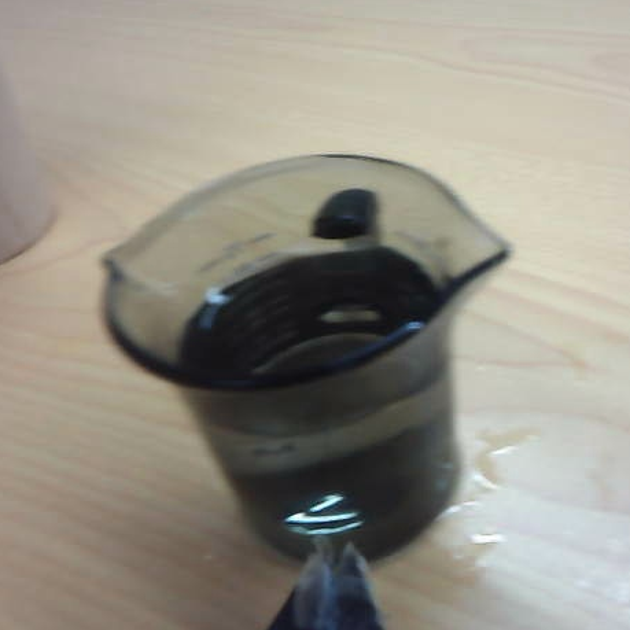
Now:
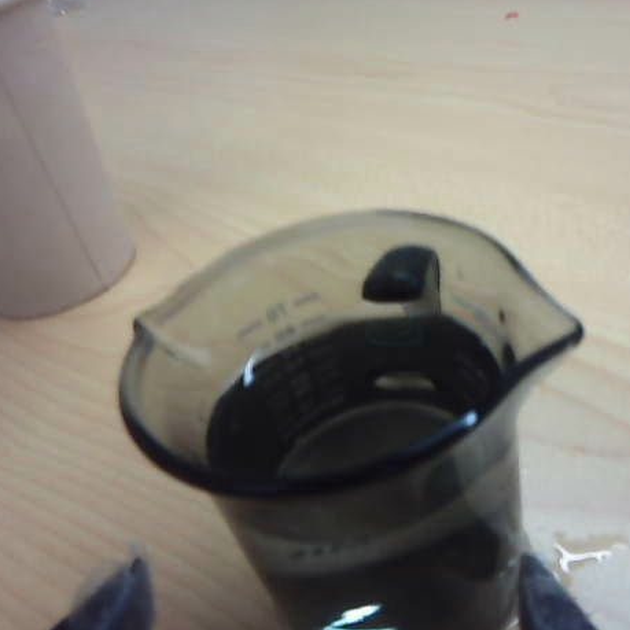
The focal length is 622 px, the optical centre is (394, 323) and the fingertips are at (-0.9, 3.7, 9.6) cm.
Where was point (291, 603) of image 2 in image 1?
[259, 496]
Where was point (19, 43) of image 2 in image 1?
out of view
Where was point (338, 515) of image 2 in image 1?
[306, 407]
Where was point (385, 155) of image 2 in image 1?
[307, 107]
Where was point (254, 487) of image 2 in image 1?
[232, 382]
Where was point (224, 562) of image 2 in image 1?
[184, 482]
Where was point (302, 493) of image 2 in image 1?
[277, 385]
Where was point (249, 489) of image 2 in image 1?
[227, 383]
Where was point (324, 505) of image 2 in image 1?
[295, 397]
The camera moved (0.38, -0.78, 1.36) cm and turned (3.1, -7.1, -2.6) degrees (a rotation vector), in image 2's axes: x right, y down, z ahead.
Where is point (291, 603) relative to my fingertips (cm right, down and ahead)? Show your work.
Match in image 1: (259, 496)
Lens distortion: small
With the camera's turn undone = (259, 496) rotated by (-3.1, 7.1, 2.6) degrees = (328, 524)
Parallax in y = 524 - 603 = -79 px
Pixels from centre = 524 - 323 = 201 px
Depth = (focal length · move down - pixels from centre · move ahead) / parallax = (622 · (-0.78) - 201 · 1.36) / (-79) = (-485.16 - 273.36) / (-79) = -758.52 / (-79) = 9.6 cm
Right of the camera = (x - centre x) · depth / focal length = (291 - 394) · 9.6 / 622 = -1.6 cm
Down from the camera = (y - centre y) · depth / focal length = (603 - 323) · 9.6 / 622 = 4.3 cm
From the fingertips = (right, down, depth) - fingertips = (-1.6, 4.3, 9.6) - (-0.9, 3.7, 9.6) = (-0.7, 0.6, 0.0) cm
Is that point where the fingertips would close? yes
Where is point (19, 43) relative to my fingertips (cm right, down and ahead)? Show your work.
Match in image 1: out of view, so can't triangulate
Depth by eye ≈ 17.4 cm
Right of the camera = (x - centre x) · depth / focal length = (19 - 394) · 17.4 / 622 = -10.5 cm
Down from the camera = (y - centre y) · depth / focal length = (43 - 323) · 17.4 / 622 = -7.8 cm
From the fingertips = (right, down, depth) - fingertips = (-10.5, -7.8, 17.4) - (-0.9, 3.7, 9.6) = (-9.6, -11.5, 7.8) cm
Is that point where the fingertips would close? no
